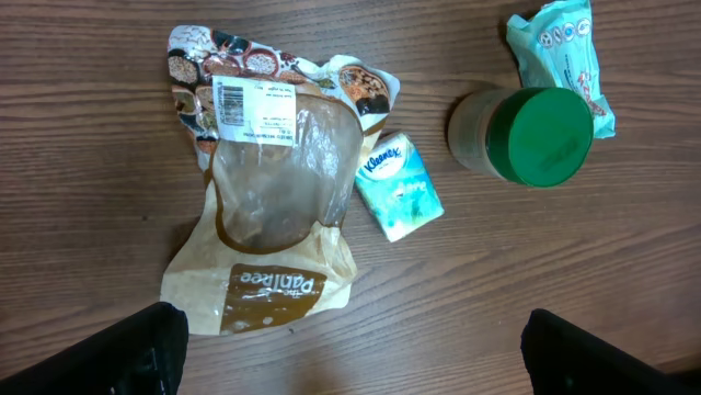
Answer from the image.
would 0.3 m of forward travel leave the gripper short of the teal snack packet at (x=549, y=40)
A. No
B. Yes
A. No
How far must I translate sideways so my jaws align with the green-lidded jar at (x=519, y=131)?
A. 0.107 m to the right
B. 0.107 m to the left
A. 0.107 m to the right
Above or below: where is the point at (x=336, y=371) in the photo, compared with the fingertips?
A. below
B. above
A. below
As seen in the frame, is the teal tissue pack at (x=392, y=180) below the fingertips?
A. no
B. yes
A. no
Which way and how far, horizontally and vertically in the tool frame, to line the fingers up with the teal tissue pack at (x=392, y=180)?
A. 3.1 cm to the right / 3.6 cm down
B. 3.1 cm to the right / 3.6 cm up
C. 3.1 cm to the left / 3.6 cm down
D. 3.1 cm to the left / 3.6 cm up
A. 3.1 cm to the right / 3.6 cm down
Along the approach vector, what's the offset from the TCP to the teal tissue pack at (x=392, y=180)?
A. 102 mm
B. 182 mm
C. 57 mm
B. 182 mm
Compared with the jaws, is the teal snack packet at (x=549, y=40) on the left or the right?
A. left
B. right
B. right
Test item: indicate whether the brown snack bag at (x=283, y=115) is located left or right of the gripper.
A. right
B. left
B. left
